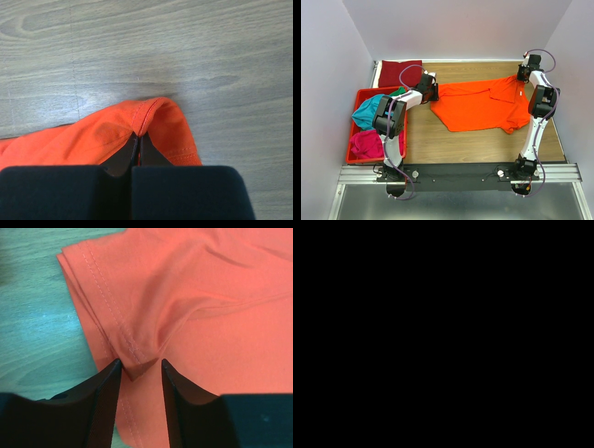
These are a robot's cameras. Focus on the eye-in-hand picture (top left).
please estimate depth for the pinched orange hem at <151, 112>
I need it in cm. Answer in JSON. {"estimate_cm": 13.8}
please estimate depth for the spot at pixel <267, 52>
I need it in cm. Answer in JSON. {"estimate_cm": 14.6}
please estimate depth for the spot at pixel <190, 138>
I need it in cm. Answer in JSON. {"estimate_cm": 15.9}
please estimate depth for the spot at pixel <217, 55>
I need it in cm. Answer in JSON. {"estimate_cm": 15.0}
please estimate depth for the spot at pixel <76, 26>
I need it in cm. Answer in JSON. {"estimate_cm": 16.0}
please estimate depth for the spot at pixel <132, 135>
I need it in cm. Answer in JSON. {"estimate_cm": 13.3}
